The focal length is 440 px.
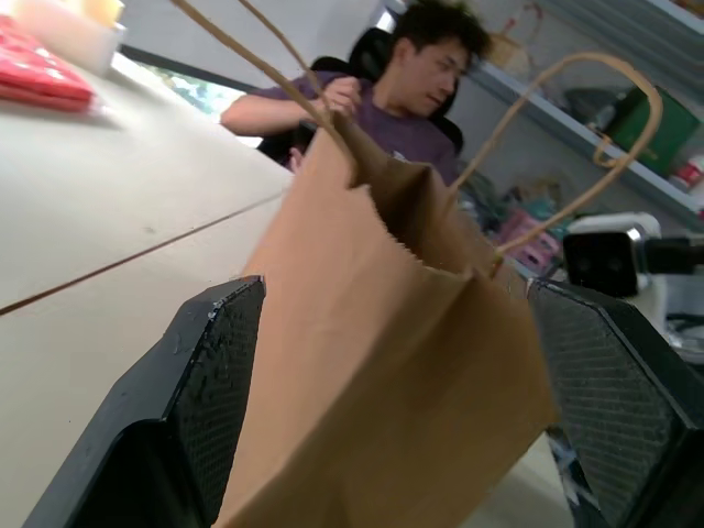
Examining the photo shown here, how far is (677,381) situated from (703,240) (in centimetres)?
20.8

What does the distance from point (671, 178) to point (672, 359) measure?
159.3 cm

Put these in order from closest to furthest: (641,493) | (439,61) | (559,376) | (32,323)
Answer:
(641,493)
(559,376)
(32,323)
(439,61)

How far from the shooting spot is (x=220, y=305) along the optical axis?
0.249ft

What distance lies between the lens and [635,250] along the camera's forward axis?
0.226 metres

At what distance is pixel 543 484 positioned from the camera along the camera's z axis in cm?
36.7

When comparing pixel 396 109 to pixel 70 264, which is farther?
pixel 396 109

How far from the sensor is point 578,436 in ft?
0.270

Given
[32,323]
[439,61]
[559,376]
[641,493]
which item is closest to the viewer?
[641,493]

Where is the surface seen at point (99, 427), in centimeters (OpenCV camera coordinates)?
(-3.3, 2.1, 5.7)

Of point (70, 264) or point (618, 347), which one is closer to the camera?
point (618, 347)

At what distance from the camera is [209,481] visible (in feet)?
0.219

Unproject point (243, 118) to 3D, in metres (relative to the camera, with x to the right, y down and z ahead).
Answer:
(-0.249, -0.342, 1.000)

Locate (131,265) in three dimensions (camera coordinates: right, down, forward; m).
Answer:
(-0.146, 0.000, 0.287)

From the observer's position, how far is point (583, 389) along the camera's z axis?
80 millimetres

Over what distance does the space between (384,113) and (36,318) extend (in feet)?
3.025

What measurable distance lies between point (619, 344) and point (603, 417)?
1.4 centimetres

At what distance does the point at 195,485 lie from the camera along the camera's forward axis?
63 millimetres

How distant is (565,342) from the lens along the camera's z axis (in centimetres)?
8.7

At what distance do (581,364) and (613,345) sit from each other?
1.1 centimetres

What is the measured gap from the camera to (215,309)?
74 mm

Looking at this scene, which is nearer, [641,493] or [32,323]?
[641,493]

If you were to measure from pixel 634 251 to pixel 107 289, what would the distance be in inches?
11.69
